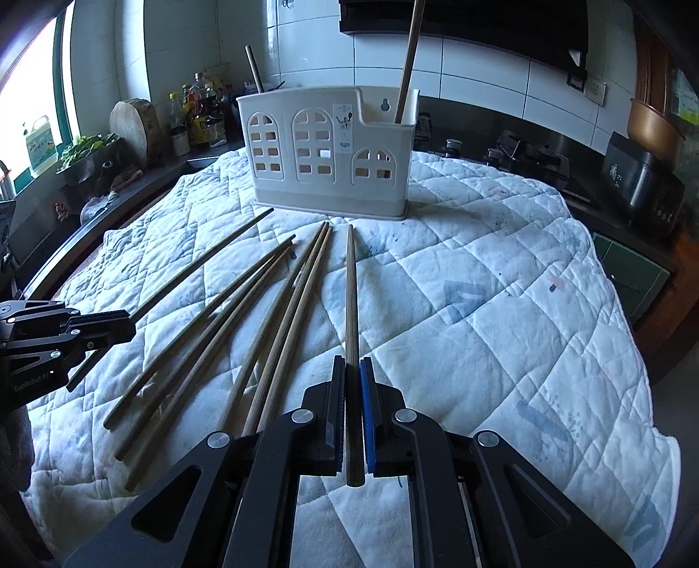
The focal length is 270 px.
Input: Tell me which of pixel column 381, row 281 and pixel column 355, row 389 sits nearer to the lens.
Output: pixel column 355, row 389
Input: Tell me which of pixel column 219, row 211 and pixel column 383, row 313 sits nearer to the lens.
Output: pixel column 383, row 313
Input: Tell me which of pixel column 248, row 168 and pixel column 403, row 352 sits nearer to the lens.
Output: pixel column 403, row 352
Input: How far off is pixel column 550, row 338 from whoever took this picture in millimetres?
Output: 170
